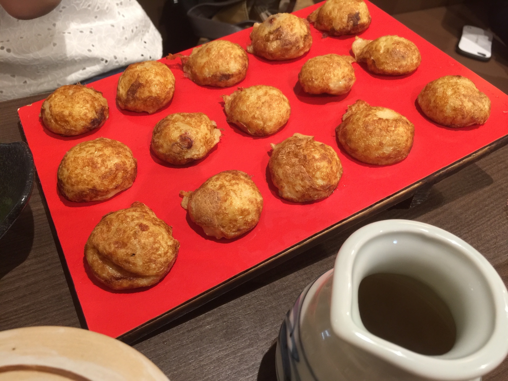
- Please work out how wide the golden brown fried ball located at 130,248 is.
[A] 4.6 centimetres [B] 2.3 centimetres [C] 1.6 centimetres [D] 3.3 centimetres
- A
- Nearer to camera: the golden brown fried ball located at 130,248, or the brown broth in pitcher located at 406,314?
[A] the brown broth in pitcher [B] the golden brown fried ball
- A
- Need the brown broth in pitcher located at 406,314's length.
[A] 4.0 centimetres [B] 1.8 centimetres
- A
